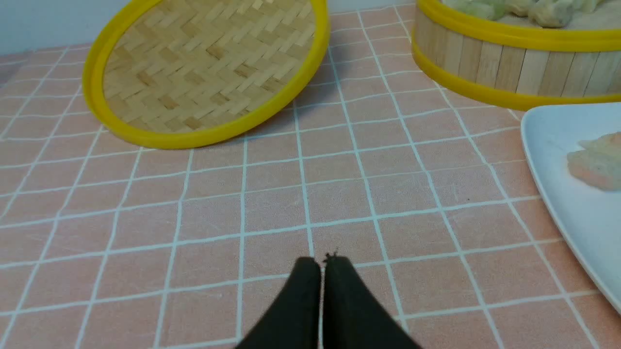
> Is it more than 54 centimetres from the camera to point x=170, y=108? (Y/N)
N.
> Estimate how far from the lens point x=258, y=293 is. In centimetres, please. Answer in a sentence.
Point x=258, y=293 sits 27.2 centimetres from the camera.
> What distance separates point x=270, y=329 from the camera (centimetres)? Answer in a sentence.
The camera sees point x=270, y=329 at a depth of 8.0 centimetres.
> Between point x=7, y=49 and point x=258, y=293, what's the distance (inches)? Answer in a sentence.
A straight line from point x=7, y=49 to point x=258, y=293 would be 20.9 inches long.
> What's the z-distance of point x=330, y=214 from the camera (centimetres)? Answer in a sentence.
Point x=330, y=214 sits 31.7 centimetres from the camera.
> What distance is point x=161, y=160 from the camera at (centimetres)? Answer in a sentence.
Seen from the camera, point x=161, y=160 lies at a depth of 38.0 centimetres.
